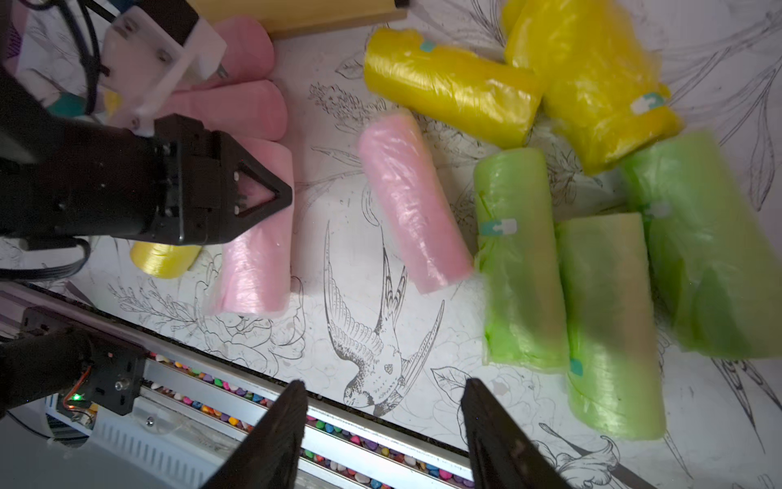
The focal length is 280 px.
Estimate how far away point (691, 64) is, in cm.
20.9
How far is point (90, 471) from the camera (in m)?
0.322
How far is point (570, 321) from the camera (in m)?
0.188
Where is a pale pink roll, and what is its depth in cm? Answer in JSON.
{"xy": [395, 155], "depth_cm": 21.2}
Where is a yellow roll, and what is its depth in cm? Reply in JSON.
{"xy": [471, 92], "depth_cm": 20.0}
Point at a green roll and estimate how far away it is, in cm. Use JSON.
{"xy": [517, 243], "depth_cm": 18.9}
